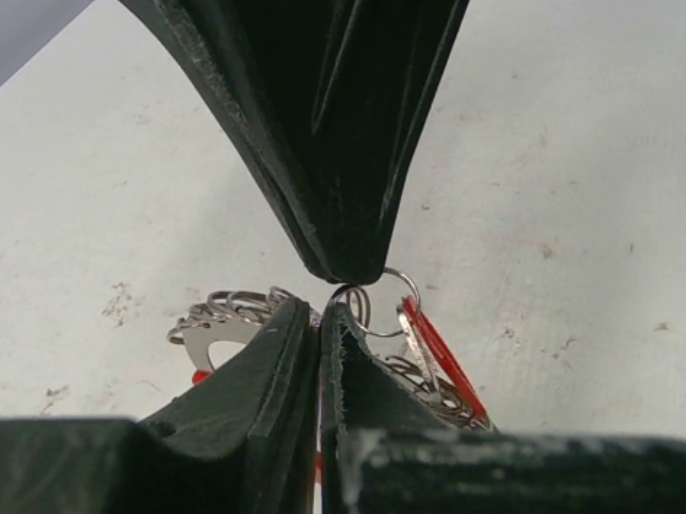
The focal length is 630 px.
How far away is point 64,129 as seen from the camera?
576 mm

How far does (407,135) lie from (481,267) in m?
0.22

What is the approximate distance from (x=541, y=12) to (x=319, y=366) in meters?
0.46

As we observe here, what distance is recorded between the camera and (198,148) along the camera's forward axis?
49.8cm

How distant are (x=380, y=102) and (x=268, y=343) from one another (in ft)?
0.20

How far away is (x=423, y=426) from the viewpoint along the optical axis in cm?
7.7

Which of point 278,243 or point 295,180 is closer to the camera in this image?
point 295,180

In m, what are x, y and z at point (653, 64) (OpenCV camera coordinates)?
(0.210, -0.130, 0.421)

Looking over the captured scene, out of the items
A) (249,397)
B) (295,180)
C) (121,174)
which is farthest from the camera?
(121,174)

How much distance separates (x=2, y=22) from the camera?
707 mm

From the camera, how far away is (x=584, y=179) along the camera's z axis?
37.3 cm

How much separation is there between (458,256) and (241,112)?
24.3 centimetres

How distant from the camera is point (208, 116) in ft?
1.72

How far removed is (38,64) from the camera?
685 mm

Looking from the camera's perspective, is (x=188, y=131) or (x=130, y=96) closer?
(x=188, y=131)

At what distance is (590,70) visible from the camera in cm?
43.3

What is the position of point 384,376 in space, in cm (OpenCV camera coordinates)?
(0.6, 1.8, 9.6)

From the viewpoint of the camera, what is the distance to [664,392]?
0.28m

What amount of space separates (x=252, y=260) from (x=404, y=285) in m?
0.10

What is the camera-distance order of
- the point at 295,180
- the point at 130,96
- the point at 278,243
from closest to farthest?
the point at 295,180, the point at 278,243, the point at 130,96

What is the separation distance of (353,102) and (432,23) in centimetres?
2.7

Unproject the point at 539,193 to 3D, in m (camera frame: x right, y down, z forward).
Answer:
(0.117, -0.038, 0.374)

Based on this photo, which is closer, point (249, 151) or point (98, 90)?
point (249, 151)
